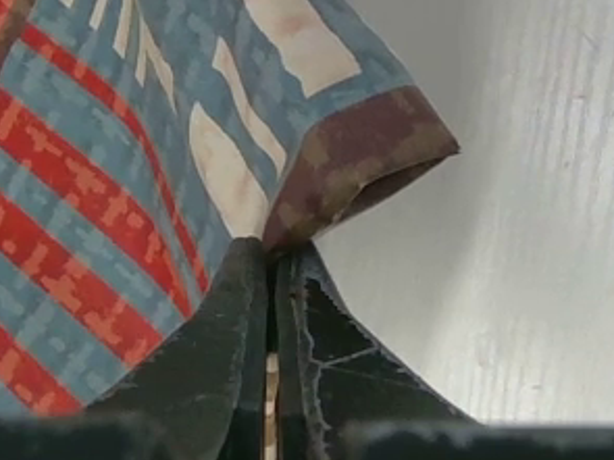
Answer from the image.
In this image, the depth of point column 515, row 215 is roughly 24 cm.
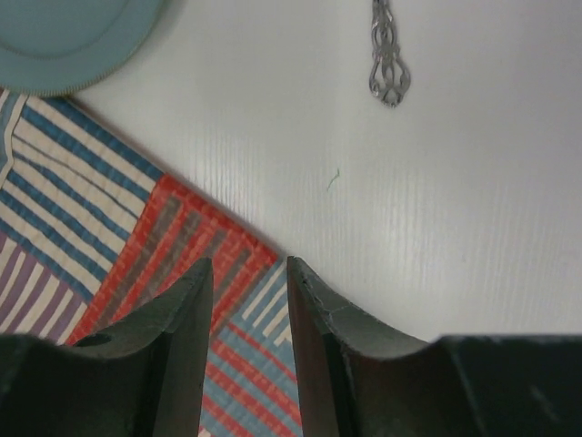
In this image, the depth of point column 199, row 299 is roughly 11 cm.
